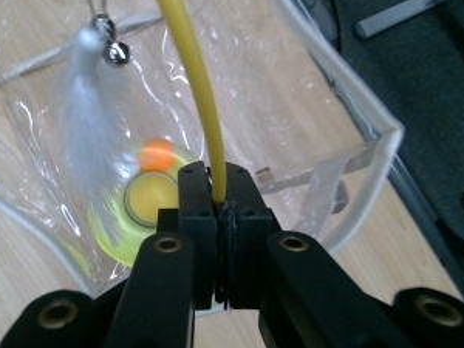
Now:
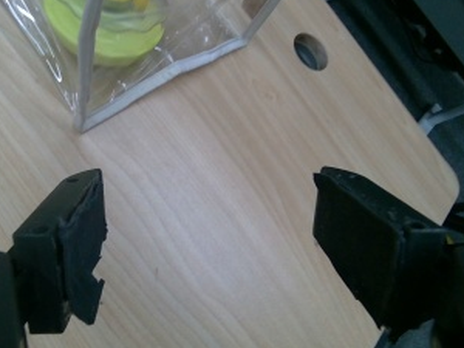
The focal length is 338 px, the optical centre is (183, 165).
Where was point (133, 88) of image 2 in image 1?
hidden
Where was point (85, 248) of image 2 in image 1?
on the gripper
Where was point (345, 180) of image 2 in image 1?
on the gripper
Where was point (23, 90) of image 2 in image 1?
[62, 263]
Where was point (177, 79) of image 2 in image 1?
hidden
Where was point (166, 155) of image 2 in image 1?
hidden
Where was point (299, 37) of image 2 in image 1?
hidden
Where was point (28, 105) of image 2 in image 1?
[64, 276]
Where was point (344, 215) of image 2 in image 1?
on the gripper
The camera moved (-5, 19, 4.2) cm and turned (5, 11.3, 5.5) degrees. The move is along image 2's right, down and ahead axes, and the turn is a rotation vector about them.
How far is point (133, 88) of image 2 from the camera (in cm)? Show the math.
In image 1: hidden, so can't triangulate
Depth by eye ≈ 27.7 cm
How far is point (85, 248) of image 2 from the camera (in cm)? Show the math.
In image 1: it moves with the camera, so can't triangulate
Depth by eye ≈ 8.1 cm
